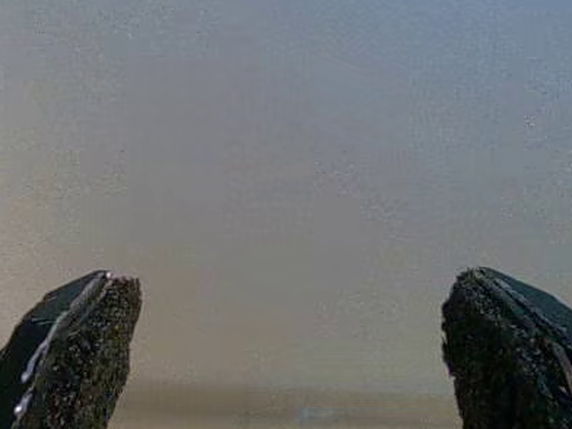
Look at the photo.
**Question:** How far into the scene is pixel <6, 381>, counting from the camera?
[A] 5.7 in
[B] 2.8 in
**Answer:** B

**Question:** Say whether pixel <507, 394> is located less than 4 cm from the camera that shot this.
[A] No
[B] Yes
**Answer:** A

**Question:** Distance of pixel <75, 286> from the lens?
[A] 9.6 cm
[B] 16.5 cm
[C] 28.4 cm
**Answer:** A

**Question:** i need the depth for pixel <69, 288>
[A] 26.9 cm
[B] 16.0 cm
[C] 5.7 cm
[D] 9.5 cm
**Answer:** D

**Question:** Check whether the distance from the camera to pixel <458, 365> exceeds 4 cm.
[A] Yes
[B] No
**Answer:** A

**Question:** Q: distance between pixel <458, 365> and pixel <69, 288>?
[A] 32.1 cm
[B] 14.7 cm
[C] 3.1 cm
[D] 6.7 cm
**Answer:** D

